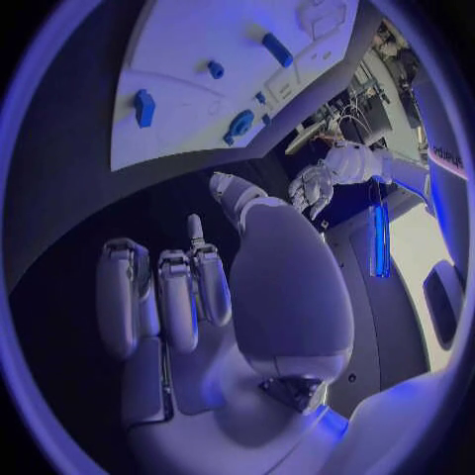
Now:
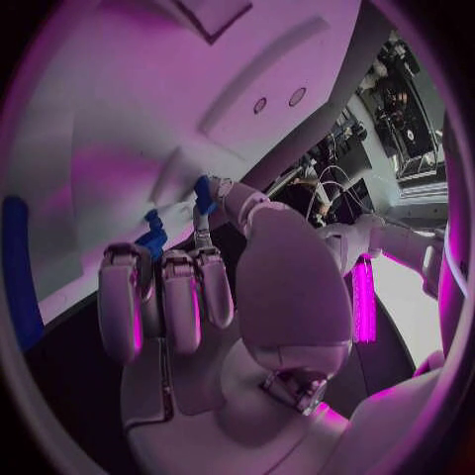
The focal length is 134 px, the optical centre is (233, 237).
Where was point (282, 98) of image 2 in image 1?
[321, 55]
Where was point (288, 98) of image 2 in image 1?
[323, 55]
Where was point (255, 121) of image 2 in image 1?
[309, 63]
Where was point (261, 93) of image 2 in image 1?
[315, 52]
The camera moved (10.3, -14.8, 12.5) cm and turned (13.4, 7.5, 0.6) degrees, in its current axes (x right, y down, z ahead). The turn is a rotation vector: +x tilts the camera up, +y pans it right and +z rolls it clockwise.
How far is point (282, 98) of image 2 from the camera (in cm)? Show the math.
Same point in image 1: (321, 55)
Lens distortion: too large to triangulate
Depth ~ 9.0 cm
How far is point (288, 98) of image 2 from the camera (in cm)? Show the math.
Same point in image 1: (323, 55)
Lens distortion: too large to triangulate
Depth ~ 9.3 cm
